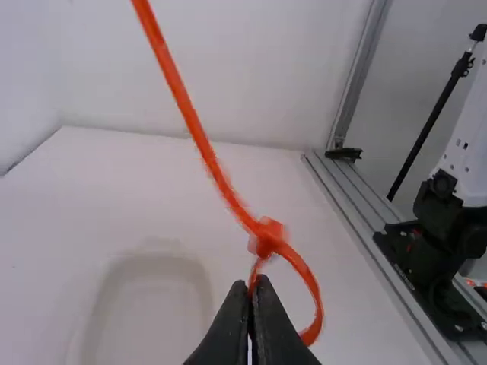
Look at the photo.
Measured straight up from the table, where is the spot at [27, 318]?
0.000 m
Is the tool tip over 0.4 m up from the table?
no
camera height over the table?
0.333 m
